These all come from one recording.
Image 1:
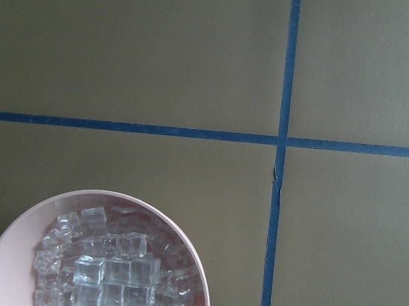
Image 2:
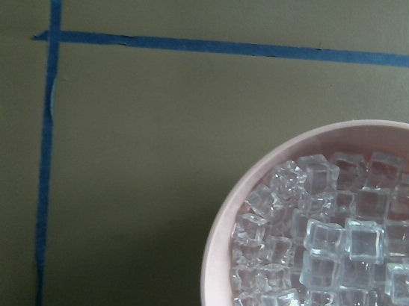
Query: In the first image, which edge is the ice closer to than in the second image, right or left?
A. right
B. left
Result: B
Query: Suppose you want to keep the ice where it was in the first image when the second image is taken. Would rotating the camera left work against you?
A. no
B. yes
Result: B
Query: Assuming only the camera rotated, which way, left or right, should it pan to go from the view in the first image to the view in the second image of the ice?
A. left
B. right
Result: A
